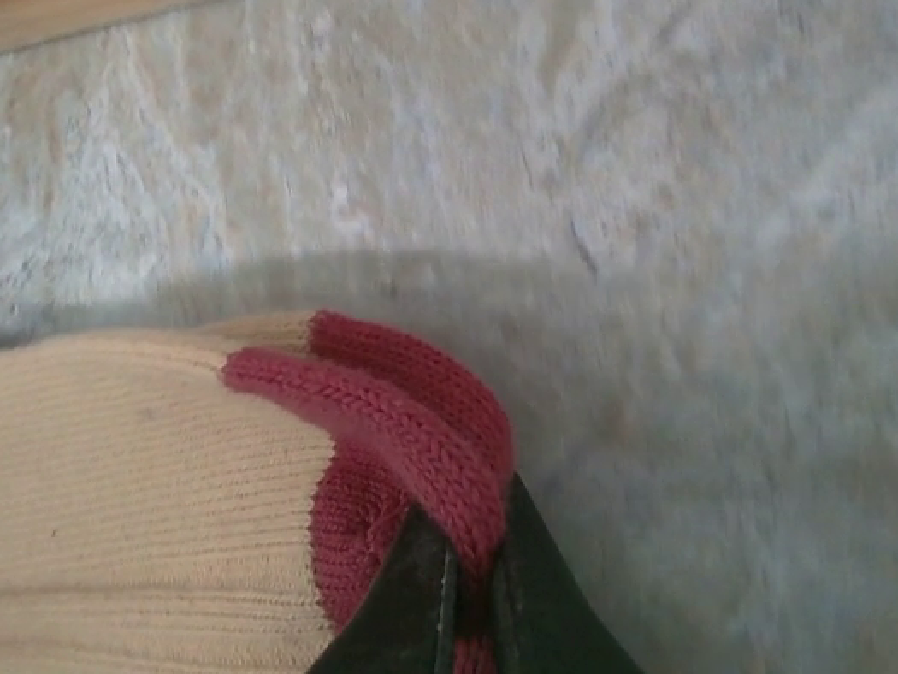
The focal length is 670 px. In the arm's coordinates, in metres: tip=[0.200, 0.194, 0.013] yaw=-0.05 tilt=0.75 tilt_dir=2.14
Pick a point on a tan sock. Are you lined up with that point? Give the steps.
Tan sock: at (112, 503)
Where the gripper would land, going straight down: (493, 499)
Gap right in the picture ≈ -0.077 m
Gap up in the picture ≈ -0.007 m
Picture right, in the arm's axes = (cos(yaw), sin(yaw)) = (cos(-0.05), sin(-0.05)) = (0.999, -0.050)
Picture up, in the arm's axes = (-sin(yaw), cos(yaw)) = (0.050, 0.999)
Move = gap right × picture right + gap up × picture up = -0.077 × (0.999, -0.050) + (-0.007) × (0.050, 0.999) = (-0.077, -0.003) m
Target = tip + move = (0.200, 0.194) + (-0.077, -0.003) = (0.123, 0.191) m
Length of the move = √((-0.077)² + (-0.003)²) = 0.077 m
Lined up (within 0.02 m)? 0.077 ≥ 0.02, so no
